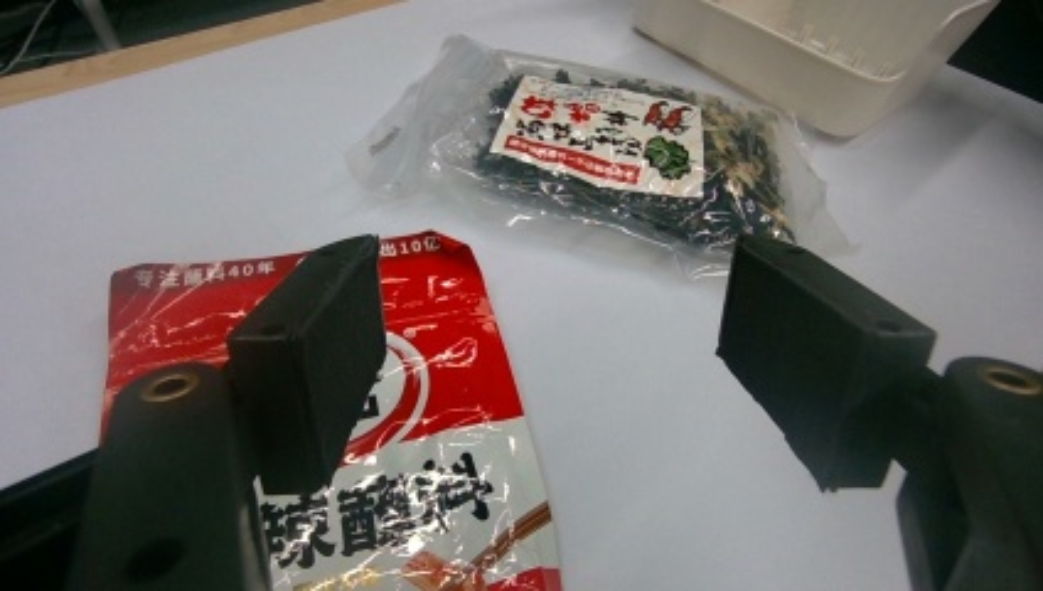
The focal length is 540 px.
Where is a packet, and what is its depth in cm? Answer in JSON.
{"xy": [598, 146], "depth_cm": 31.3}
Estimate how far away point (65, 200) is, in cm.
27.4
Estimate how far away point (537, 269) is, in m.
0.279
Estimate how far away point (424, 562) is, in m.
0.178
